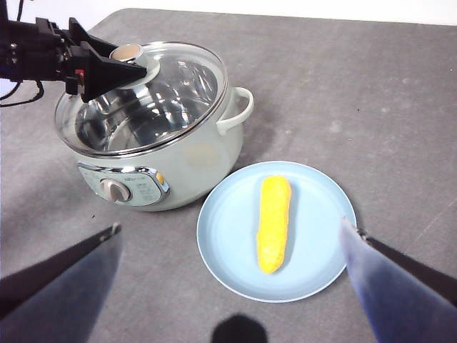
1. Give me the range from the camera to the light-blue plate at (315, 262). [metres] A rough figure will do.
0.38 m
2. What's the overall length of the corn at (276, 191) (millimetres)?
126 mm
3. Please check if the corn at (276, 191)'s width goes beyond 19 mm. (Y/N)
Y
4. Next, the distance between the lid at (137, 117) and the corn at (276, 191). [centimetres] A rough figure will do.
27 cm
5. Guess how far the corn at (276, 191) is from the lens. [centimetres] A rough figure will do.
41 cm
